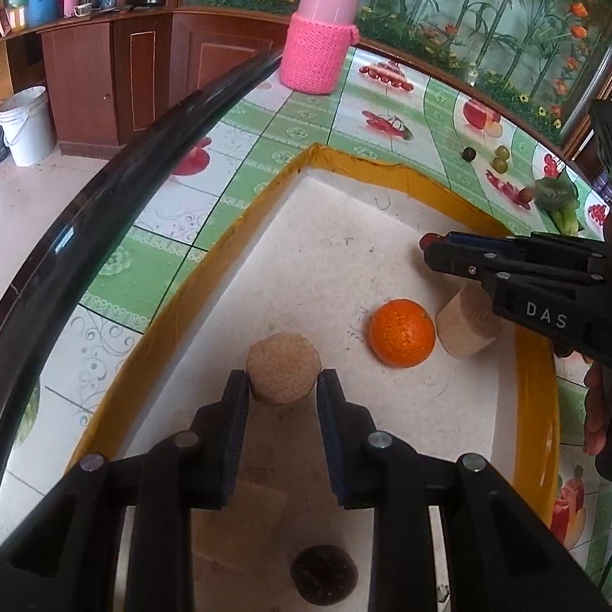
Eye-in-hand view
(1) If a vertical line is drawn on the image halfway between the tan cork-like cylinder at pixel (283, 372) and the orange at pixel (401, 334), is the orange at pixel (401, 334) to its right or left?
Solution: Right
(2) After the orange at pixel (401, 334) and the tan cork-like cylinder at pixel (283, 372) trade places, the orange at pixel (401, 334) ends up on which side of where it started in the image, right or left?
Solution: Left
